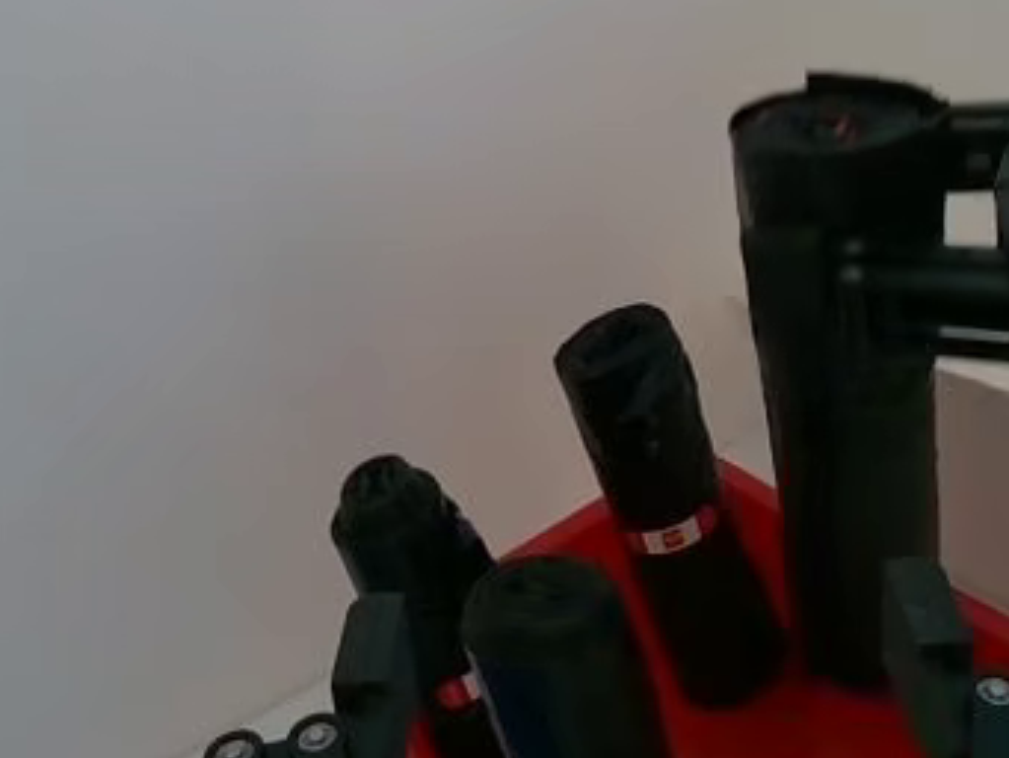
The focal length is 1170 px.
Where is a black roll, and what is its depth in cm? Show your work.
Location: (551, 646)
Opposite edges: (504, 741), (652, 687)
Apparent size = sqrt((652 - 504)^2 + (741 - 687)^2) = 158 px
Real size ≈ 3.8 cm
Distance = focal length * real size / apparent size = 1170 * 3.8 / 158 = 28.1 cm
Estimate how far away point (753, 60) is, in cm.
60.0
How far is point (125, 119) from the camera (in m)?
0.46
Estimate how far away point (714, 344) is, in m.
0.62
